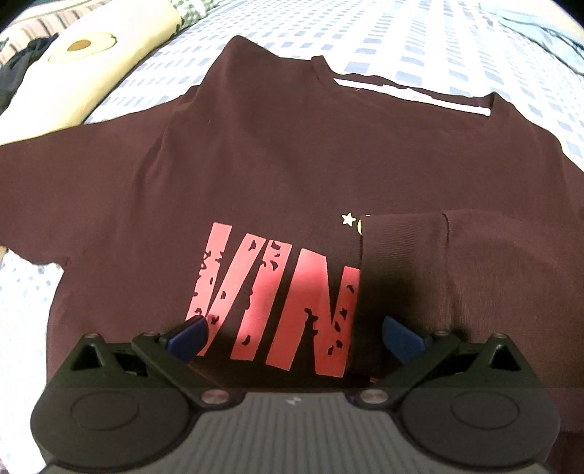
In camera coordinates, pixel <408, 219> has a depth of 17 cm.
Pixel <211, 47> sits 36 cm from the camera.
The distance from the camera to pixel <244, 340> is 16 cm.
